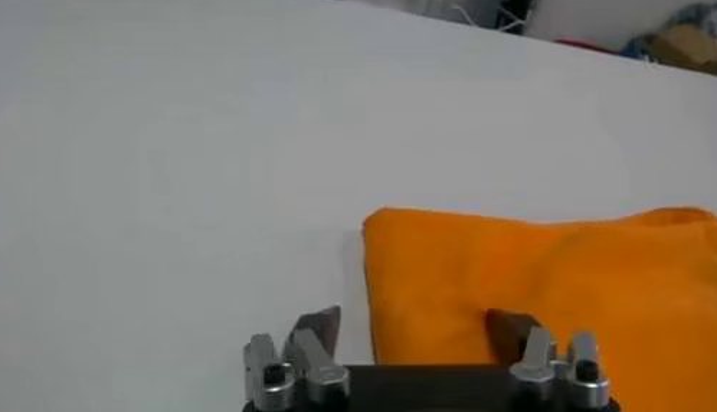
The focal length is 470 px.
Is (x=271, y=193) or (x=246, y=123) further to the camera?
(x=246, y=123)

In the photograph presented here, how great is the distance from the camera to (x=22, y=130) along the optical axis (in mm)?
265

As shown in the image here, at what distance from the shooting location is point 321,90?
14.34 inches

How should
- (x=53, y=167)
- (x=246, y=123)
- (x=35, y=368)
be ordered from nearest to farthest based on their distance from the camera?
1. (x=35, y=368)
2. (x=53, y=167)
3. (x=246, y=123)

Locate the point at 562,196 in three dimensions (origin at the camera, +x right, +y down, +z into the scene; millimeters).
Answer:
(151, -7, 338)

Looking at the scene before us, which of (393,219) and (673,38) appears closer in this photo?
(393,219)

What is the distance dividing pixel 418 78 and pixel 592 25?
7.045 feet

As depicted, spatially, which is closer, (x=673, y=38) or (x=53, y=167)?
(x=53, y=167)

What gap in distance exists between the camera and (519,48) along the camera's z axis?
527mm

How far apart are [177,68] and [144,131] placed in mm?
76

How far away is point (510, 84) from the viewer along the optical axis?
45.5 cm

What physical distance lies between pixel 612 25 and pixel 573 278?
7.756ft

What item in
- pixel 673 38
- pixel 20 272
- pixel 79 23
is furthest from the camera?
pixel 673 38

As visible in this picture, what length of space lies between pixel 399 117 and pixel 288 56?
0.346 feet

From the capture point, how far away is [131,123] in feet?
0.947

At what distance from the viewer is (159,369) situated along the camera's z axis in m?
0.190

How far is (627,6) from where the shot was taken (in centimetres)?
210.2

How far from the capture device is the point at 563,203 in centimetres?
33.1

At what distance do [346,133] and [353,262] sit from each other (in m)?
0.115

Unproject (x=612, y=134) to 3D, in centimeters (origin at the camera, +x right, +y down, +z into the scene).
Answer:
(24.1, -6.8, 43.1)

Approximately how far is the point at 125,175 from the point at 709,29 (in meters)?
2.618

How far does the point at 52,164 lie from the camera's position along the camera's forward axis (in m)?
0.252

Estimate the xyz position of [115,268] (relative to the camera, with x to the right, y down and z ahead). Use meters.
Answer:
(-0.108, 0.028, 0.218)
